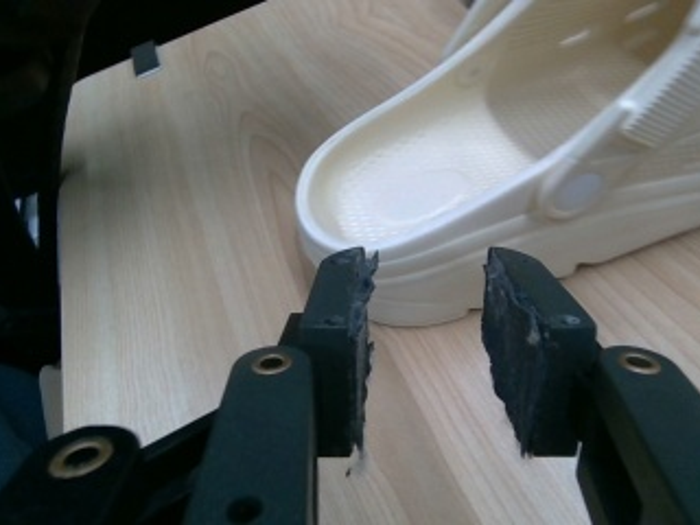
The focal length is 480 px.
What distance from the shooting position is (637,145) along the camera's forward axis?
0.483 ft

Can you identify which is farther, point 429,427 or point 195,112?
point 195,112

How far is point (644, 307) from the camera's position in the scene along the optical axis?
0.173 metres

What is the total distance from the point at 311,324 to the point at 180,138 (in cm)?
27.6

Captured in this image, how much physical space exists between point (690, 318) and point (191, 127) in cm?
29.8

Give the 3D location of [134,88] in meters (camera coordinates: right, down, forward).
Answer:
(-0.162, -0.132, 0.372)

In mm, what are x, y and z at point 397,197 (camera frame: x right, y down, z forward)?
(20, -26, 192)

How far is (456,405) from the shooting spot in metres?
0.171

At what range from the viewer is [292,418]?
0.204 feet

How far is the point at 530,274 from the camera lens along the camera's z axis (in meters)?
0.090

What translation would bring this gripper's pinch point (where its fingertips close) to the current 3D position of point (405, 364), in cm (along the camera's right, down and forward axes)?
(0.4, 3.2, 7.4)

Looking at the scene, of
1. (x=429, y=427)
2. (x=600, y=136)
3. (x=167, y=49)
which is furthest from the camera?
(x=167, y=49)

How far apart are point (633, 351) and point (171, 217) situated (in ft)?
0.824

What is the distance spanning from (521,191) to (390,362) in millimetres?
82

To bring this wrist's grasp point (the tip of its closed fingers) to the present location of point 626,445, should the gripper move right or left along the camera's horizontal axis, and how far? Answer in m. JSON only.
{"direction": "right", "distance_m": 0.018}

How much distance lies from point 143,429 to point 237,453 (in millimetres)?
166

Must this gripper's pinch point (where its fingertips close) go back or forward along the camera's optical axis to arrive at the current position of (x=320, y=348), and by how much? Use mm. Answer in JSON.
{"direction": "back", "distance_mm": 33}

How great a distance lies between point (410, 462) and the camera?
16.4 centimetres

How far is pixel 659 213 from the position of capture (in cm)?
17.1

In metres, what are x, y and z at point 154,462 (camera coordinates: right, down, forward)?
(-0.027, 0.028, 0.067)

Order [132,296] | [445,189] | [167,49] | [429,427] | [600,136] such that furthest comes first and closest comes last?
[167,49], [132,296], [445,189], [429,427], [600,136]

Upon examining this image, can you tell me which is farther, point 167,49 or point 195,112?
point 167,49

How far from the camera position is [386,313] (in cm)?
19.1

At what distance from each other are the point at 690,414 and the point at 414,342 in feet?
0.442

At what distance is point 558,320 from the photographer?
73mm

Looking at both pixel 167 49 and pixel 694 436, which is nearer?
pixel 694 436

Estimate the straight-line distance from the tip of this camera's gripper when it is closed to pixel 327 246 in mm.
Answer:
75
